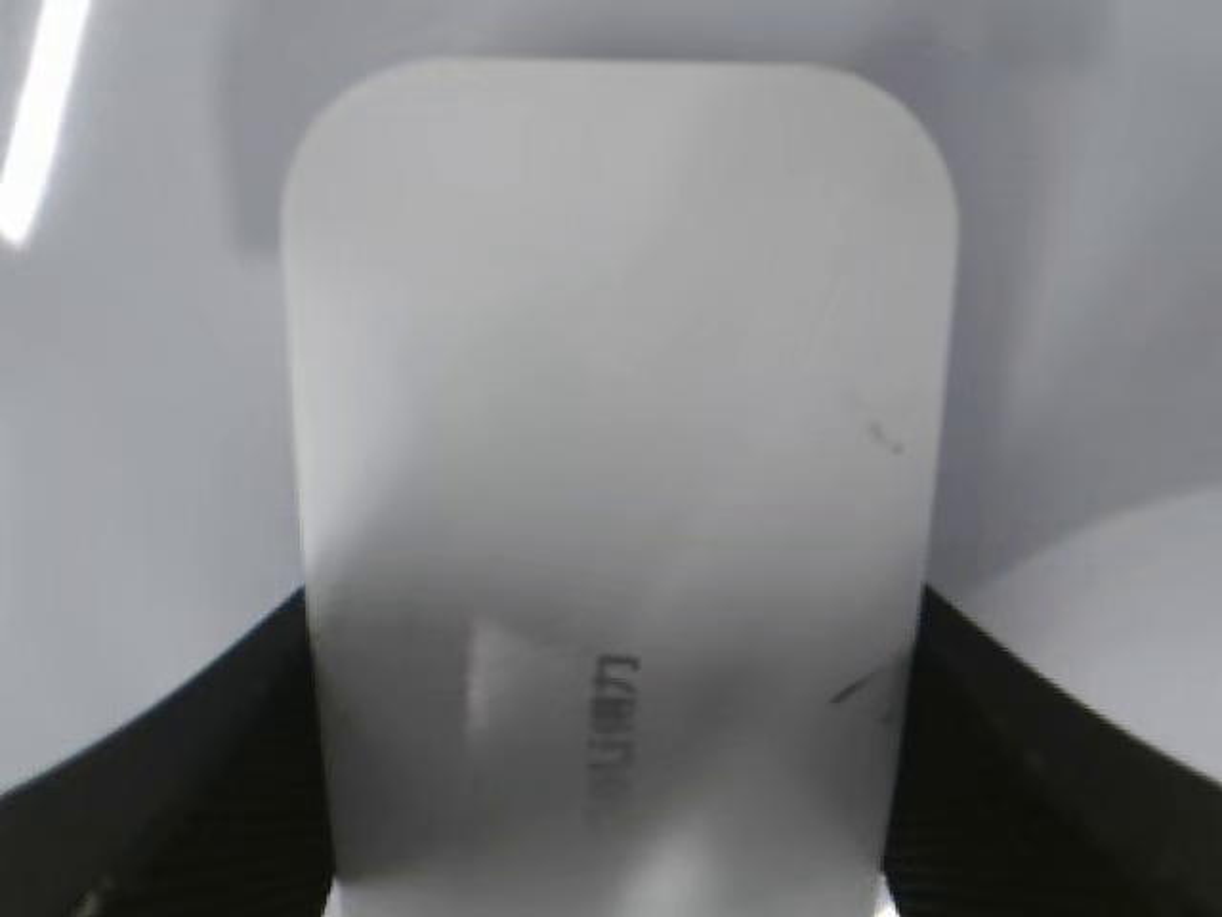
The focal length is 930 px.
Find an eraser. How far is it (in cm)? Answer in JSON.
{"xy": [621, 497], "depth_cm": 8.7}
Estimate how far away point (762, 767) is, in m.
0.093
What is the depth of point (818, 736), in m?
0.092
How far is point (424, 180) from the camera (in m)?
0.084
